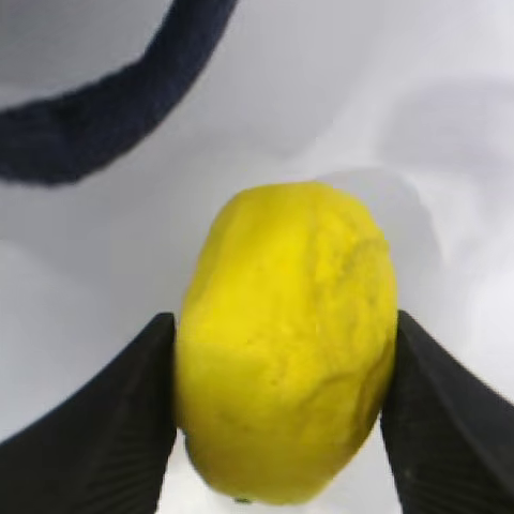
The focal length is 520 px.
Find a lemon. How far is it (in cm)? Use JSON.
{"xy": [285, 347], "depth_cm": 9.1}
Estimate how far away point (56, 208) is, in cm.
15.3
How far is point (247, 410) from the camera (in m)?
0.091
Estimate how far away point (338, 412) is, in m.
0.094
